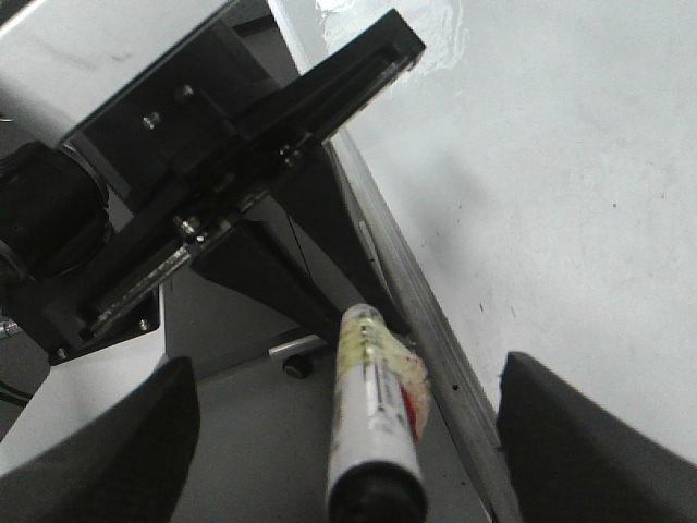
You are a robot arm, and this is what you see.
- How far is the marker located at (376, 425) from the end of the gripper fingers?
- The fingertips are 3.4 cm from the marker located at (376, 425).
